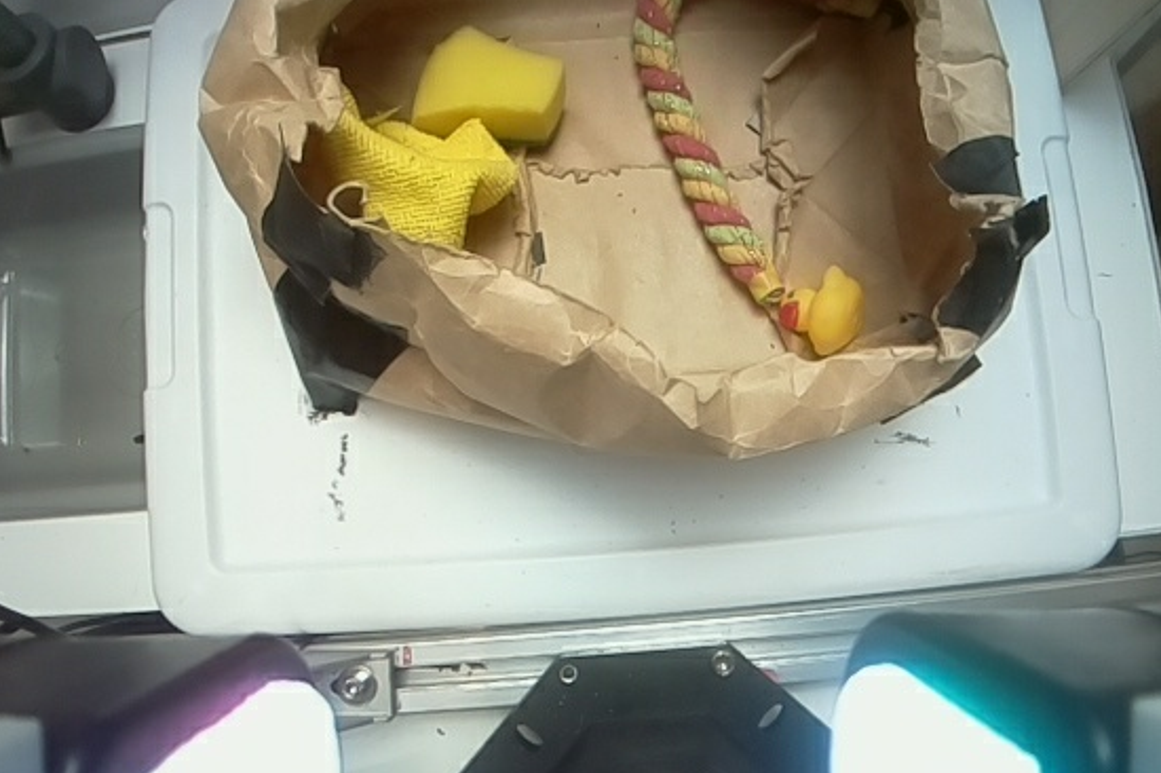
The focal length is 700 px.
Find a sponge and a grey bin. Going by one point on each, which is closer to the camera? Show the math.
Sponge: at (490, 87), depth: about 27.3 cm
Grey bin: at (24, 336), depth: about 31.9 cm
Depths: 27.3 < 31.9
Answer: sponge
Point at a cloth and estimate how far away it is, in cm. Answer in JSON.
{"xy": [408, 182], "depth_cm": 24.0}
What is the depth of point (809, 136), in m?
0.294
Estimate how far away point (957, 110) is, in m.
0.191
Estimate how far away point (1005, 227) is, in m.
0.174
